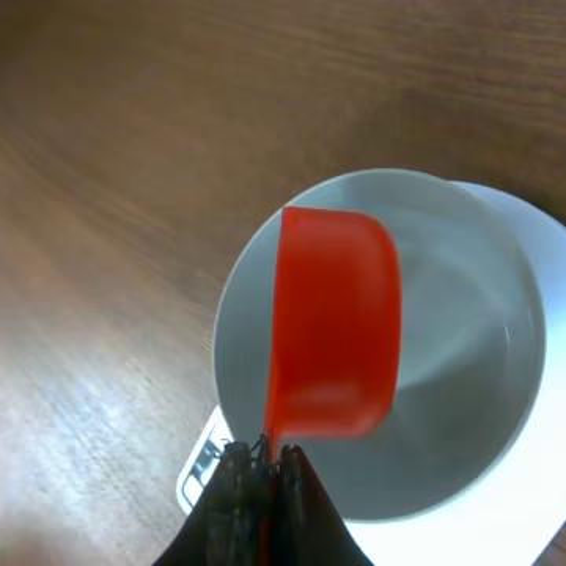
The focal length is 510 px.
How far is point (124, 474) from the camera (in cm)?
33.1
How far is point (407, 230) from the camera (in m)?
0.21
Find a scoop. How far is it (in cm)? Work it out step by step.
Pixel: (337, 296)
Edge pixels: (328, 435), (345, 213)
Apparent size = √((345 − 328)² + (435 − 213)²) = 223 px
Actual size ≈ 4.8 cm
Depth = focal length × actual size / apparent size = 510 × 4.8 / 223 = 11.0 cm
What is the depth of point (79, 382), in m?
0.38
